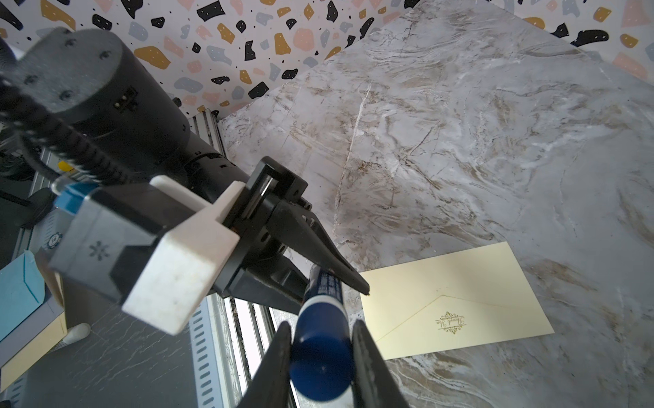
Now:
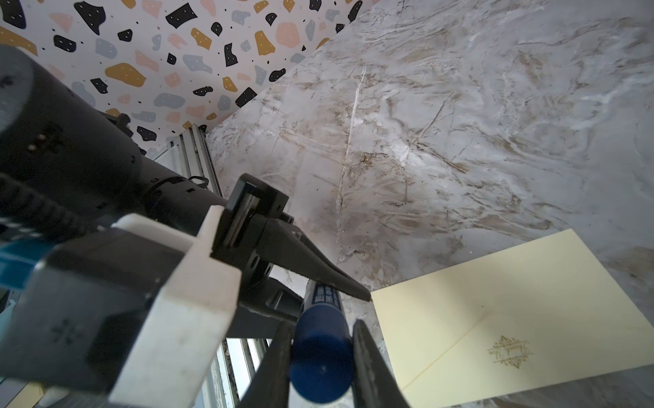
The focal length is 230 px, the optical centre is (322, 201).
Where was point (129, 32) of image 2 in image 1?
[161, 19]
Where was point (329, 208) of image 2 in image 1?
[328, 203]
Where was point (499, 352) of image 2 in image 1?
[443, 322]
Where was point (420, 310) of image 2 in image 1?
[392, 289]
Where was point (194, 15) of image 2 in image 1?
[222, 12]
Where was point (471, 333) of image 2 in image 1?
[426, 308]
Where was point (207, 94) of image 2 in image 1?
[224, 83]
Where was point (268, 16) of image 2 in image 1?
[288, 21]
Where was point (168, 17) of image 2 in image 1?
[198, 11]
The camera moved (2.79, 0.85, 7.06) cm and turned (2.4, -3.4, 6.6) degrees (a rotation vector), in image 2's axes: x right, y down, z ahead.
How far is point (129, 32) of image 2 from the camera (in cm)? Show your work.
Match in image 1: (161, 19)
Lens distortion: small, but non-square pixels can throw off triangulation
Depth by eye ≈ 43.3 cm
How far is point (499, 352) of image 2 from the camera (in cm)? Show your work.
Match in image 1: (443, 322)
Lens distortion: small, but non-square pixels can throw off triangulation
Depth by eye ≈ 21.8 cm
